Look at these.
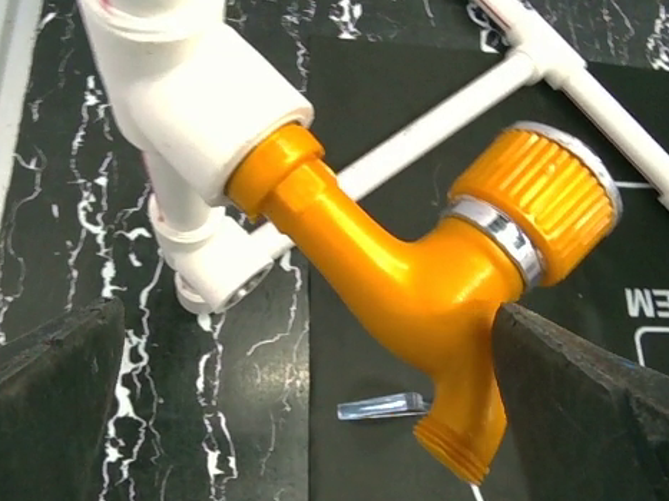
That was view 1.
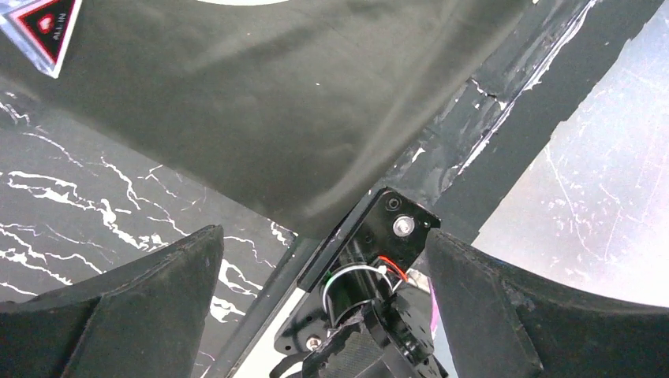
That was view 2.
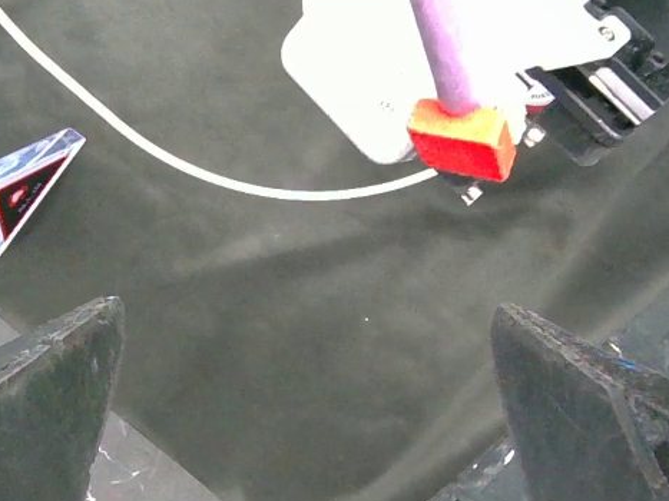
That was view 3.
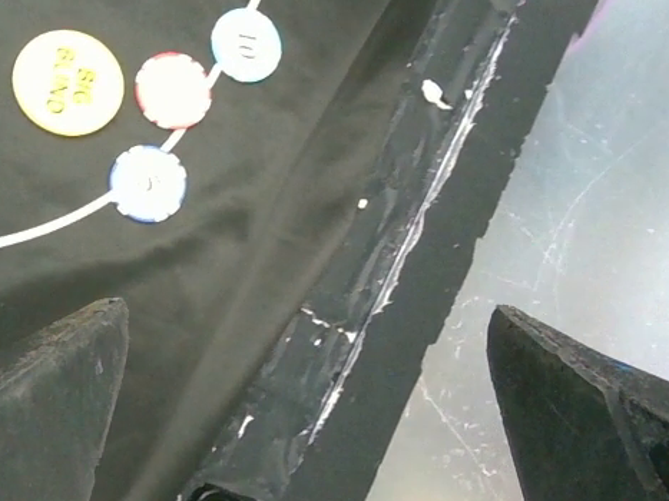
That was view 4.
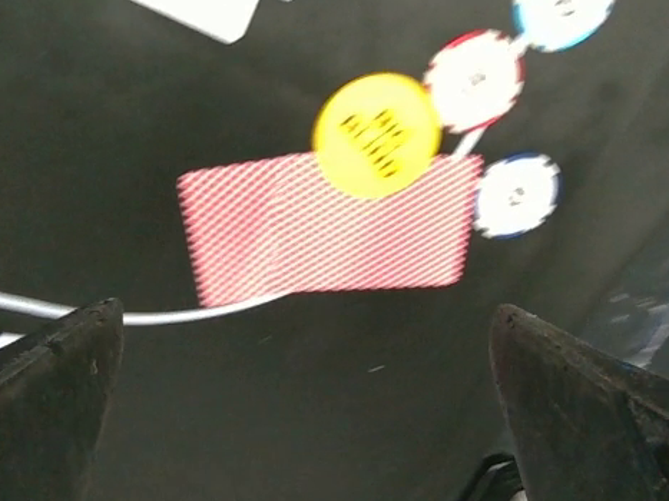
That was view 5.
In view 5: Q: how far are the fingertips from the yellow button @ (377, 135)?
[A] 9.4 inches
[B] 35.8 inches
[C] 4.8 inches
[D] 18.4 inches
[C] 4.8 inches
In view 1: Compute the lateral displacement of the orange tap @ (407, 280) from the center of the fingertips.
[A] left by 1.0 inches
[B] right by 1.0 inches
[B] right by 1.0 inches
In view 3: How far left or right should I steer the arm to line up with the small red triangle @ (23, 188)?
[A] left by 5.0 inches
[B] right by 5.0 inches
[A] left by 5.0 inches
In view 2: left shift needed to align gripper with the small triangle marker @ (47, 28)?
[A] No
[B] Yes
[B] Yes
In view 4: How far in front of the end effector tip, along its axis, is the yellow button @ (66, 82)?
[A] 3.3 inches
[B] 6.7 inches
[B] 6.7 inches
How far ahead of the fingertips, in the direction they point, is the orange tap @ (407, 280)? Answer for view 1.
0.4 inches.
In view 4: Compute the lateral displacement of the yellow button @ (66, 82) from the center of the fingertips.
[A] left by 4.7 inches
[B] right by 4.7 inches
[A] left by 4.7 inches
